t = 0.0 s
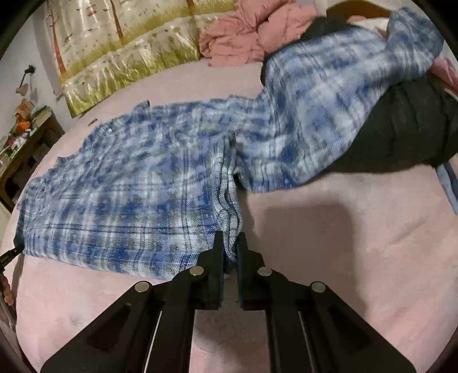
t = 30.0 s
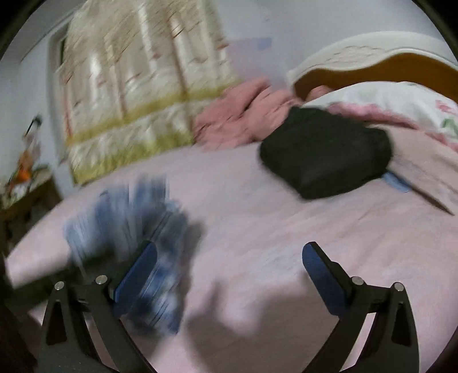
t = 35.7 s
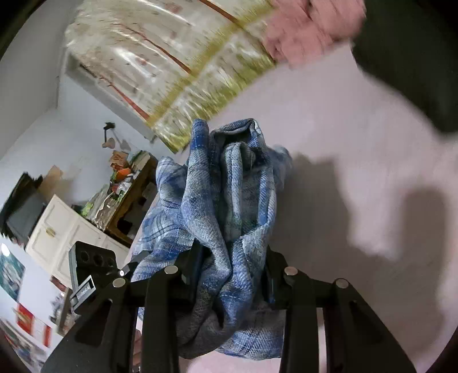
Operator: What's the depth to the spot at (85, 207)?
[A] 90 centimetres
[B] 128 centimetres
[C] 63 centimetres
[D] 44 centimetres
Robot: [B] 128 centimetres
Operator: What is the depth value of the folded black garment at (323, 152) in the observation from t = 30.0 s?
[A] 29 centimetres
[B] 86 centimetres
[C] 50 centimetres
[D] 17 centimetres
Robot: [A] 29 centimetres
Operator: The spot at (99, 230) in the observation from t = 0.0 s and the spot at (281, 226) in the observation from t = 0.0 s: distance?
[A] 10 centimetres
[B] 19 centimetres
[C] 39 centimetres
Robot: [B] 19 centimetres
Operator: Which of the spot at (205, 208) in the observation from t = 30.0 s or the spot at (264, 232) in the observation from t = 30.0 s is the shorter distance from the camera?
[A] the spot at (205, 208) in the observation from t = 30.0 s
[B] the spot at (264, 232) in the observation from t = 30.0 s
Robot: [B] the spot at (264, 232) in the observation from t = 30.0 s
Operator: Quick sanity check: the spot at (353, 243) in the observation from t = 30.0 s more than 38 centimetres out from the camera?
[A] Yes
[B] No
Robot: [B] No
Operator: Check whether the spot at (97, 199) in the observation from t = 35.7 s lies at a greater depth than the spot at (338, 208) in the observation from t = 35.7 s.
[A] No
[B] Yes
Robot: [B] Yes
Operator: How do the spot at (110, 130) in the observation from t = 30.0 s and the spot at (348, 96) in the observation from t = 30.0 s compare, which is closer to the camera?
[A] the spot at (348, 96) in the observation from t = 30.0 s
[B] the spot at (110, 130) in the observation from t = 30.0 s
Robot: [A] the spot at (348, 96) in the observation from t = 30.0 s
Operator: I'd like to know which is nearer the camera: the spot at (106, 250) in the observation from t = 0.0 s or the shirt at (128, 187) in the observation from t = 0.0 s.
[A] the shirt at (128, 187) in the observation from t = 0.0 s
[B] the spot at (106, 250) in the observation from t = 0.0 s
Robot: [B] the spot at (106, 250) in the observation from t = 0.0 s
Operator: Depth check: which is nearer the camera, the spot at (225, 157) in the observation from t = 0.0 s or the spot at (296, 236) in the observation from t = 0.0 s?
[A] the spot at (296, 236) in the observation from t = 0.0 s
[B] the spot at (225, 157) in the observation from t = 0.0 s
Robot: [A] the spot at (296, 236) in the observation from t = 0.0 s
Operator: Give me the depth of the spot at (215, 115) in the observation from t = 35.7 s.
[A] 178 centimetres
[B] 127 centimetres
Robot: [B] 127 centimetres
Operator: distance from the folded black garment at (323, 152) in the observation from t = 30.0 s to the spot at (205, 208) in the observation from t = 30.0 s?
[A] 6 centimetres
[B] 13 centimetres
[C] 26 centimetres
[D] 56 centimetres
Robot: [C] 26 centimetres
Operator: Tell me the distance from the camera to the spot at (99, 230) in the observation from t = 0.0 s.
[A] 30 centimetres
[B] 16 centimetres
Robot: [B] 16 centimetres
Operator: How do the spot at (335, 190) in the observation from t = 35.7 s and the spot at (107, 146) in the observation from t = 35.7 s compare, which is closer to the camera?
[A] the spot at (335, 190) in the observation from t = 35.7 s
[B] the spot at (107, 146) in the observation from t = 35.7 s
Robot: [A] the spot at (335, 190) in the observation from t = 35.7 s
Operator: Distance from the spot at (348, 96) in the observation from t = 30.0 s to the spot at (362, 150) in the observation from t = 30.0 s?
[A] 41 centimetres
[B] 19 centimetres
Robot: [B] 19 centimetres
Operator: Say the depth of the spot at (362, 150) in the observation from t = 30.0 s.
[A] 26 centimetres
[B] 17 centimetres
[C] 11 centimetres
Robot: [A] 26 centimetres
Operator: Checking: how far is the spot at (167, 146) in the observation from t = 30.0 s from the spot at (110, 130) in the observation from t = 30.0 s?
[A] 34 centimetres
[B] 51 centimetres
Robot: [B] 51 centimetres
